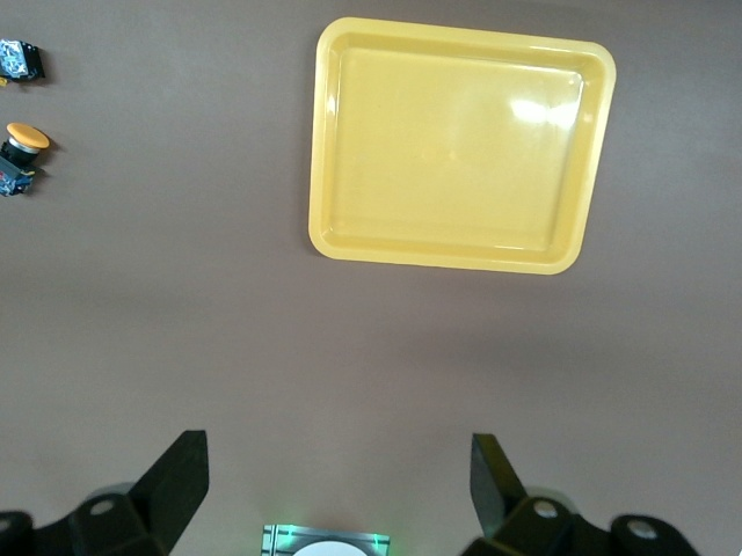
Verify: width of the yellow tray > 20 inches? no
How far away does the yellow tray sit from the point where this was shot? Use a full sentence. The estimated depth of the yellow tray from the camera is 21.8 inches.
